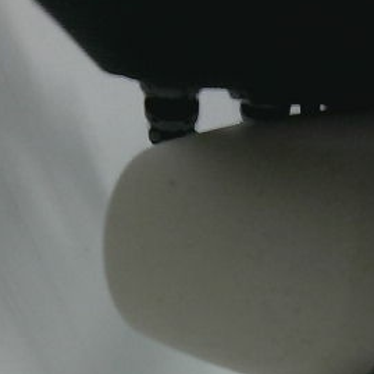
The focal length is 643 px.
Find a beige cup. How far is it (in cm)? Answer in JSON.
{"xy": [262, 264], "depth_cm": 11.9}
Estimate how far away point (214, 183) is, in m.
0.127
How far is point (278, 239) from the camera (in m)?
0.118
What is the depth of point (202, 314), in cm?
12.7
